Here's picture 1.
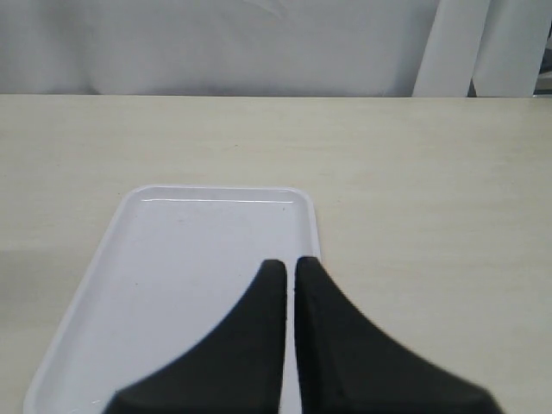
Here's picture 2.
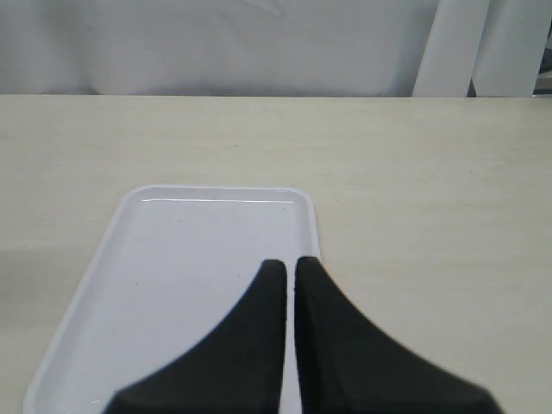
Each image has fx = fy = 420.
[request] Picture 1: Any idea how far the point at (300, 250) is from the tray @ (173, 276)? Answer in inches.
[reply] 4.4
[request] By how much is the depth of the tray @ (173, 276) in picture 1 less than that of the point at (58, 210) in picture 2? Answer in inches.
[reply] 2.3
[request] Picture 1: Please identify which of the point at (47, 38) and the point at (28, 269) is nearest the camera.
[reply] point at (28, 269)
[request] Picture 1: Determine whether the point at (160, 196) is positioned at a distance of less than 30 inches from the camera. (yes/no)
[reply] yes
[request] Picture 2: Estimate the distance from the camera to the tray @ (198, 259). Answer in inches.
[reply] 14.6
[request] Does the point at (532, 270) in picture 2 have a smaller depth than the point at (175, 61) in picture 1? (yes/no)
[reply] yes
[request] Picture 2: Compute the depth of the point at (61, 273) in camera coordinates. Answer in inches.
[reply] 13.8
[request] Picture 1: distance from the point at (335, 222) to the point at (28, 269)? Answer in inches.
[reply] 10.6
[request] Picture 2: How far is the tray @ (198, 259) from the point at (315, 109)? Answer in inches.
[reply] 12.7
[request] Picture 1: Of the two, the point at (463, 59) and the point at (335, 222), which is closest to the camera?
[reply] point at (335, 222)
